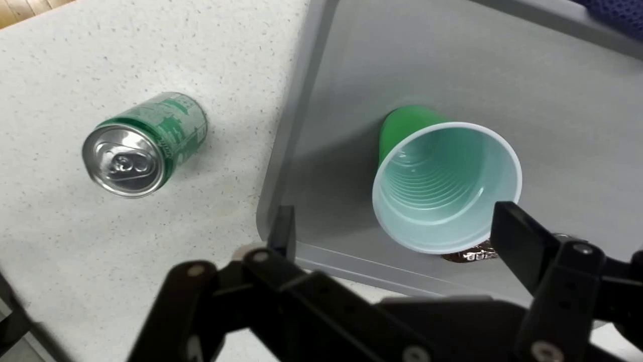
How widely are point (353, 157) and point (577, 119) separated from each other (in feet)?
0.672

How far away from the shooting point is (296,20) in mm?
305

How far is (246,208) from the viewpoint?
0.380 meters

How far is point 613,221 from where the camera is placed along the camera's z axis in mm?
374

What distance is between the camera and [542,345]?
0.070 metres

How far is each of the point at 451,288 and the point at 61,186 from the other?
0.427 meters

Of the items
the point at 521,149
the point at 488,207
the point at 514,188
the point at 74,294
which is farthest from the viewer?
the point at 74,294

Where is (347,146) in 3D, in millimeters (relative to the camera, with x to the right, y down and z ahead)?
(22, -29, 347)

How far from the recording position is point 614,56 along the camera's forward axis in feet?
1.016

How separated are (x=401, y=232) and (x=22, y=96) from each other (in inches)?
14.08

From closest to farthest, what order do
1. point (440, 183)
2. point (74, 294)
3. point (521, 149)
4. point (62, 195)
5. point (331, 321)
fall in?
point (331, 321) < point (440, 183) < point (521, 149) < point (62, 195) < point (74, 294)

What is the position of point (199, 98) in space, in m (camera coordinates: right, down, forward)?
(-0.114, -0.071, 0.334)

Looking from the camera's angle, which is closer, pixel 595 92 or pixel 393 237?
pixel 393 237

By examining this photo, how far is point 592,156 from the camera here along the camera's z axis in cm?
34.6

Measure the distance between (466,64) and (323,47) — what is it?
0.407 feet

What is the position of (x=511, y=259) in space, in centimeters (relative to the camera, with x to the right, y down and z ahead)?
(7.4, 3.3, 14.5)

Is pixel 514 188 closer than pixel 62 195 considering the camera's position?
Yes

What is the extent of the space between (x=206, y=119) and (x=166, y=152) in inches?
3.66

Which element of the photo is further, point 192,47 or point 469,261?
point 469,261

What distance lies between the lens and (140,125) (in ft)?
0.793

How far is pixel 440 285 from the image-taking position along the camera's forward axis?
0.407m

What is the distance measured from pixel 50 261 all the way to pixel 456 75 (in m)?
0.470

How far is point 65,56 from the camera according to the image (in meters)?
0.320
